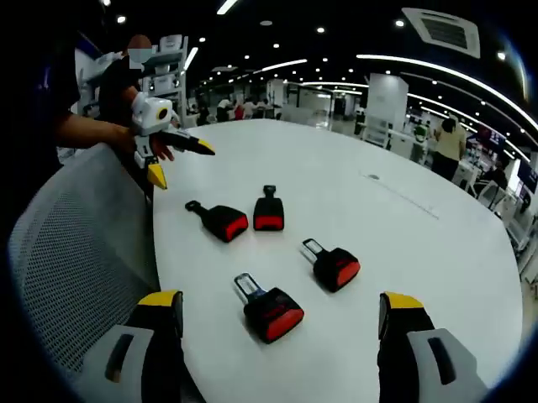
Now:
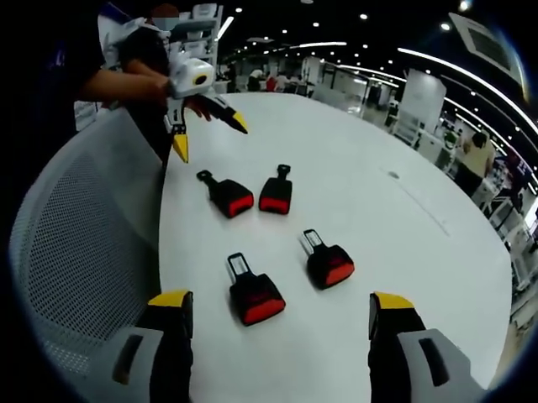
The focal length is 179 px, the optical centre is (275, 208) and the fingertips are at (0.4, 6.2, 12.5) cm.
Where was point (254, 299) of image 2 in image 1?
[271, 314]
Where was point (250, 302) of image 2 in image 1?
[268, 318]
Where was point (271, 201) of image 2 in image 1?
[266, 219]
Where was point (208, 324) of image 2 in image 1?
[229, 349]
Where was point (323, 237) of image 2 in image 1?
[322, 243]
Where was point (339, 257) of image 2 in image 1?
[343, 258]
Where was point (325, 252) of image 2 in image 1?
[328, 256]
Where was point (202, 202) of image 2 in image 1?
[195, 232]
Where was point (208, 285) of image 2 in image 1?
[219, 310]
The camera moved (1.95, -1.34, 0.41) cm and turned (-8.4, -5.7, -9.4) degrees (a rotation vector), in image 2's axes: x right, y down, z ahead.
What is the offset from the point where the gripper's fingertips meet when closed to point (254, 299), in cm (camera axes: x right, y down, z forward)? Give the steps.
Same point in image 1: (271, 314)
Lens distortion: noticeable, but triangulation still works here
Without the rotation = (271, 314) rotated by (8.4, 5.7, 9.4) degrees = (274, 281)
Shift in x = 274 - 254 = 20 px
Pixels from centre = 274 - 275 = -1 px
Depth = (focal length * move right - pixels from centre * move ahead) / shift = (179 * 1.95 - (-1) * 0.41) / 20 = (349.05 - (-0.41)) / 20 = 349.46 / 20 = 17.5 cm
Right of the camera ~ -2.2 cm
Down from the camera ~ 9.9 cm
From the fingertips = (right, down, depth) - fingertips = (-2.2, 9.9, 17.5) - (0.4, 6.2, 12.5) = (-2.6, 3.7, 5.0) cm
Would closing now pinch that exact spot? no
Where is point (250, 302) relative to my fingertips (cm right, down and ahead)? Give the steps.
Same point in image 1: (268, 318)
Lens distortion: noticeable, but triangulation still works here
Without the rotation = (268, 318) rotated by (8.4, 5.7, 9.4) degrees = (271, 283)
Shift in x = 271 - 250 = 21 px
Pixels from centre = 271 - 275 = -4 px
Depth = (focal length * move right - pixels from centre * move ahead) / shift = (179 * 1.95 - (-4) * 0.41) / 21 = (349.05 - (-1.64)) / 21 = 350.69 / 21 = 16.7 cm
Right of the camera ~ -2.5 cm
Down from the camera ~ 9.8 cm
From the fingertips = (right, down, depth) - fingertips = (-2.5, 9.8, 16.7) - (0.4, 6.2, 12.5) = (-2.9, 3.6, 4.2) cm
Would closing now pinch that exact spot? no
